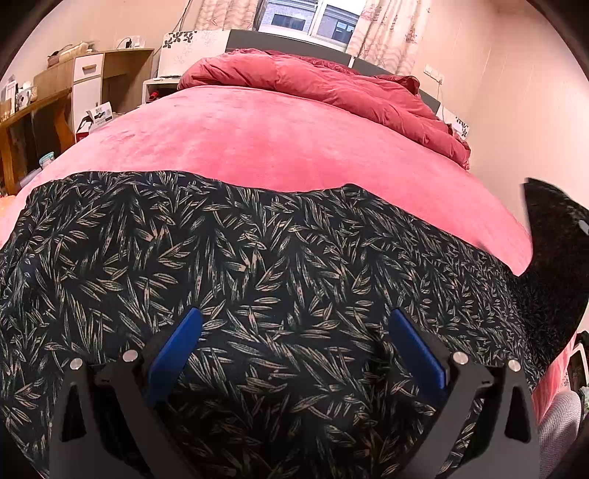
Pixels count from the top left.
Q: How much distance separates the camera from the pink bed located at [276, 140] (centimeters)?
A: It's roughly 30.3 centimeters from the lens.
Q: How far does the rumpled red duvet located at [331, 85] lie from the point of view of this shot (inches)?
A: About 32.6 inches.
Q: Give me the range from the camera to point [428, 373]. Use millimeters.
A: Point [428, 373] sits about 63 millimeters away.
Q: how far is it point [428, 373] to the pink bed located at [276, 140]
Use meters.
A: Close to 0.321 meters.
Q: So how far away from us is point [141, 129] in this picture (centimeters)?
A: I'd say 24.8 centimeters.
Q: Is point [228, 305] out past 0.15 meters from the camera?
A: No.
